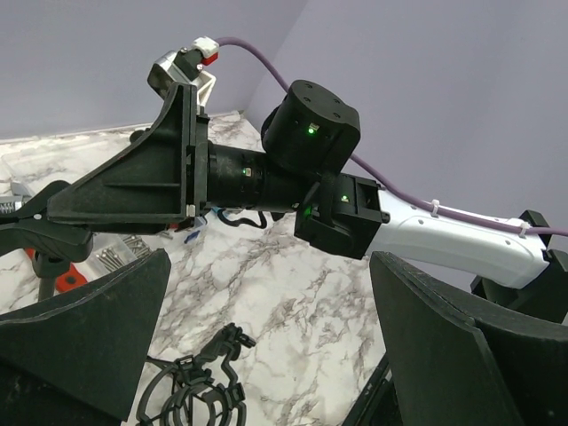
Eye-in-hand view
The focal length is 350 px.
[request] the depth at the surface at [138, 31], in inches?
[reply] Approximately 23.1 in.
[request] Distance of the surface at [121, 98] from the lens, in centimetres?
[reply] The surface at [121, 98] sits about 67.4 cm away.
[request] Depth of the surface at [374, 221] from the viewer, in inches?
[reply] 12.6 in from the camera.
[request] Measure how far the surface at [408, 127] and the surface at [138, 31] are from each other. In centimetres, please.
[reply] Roughly 57.9 cm in a straight line.
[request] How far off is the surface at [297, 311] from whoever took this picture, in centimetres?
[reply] It's roughly 67.5 cm from the lens.
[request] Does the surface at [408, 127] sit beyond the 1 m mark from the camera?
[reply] no
